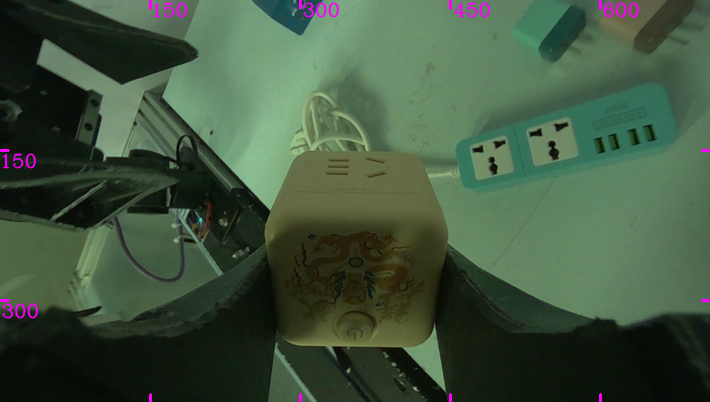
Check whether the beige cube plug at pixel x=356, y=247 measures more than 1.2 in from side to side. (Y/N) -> Y
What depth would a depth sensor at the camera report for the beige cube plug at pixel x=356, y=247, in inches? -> 4.2 in
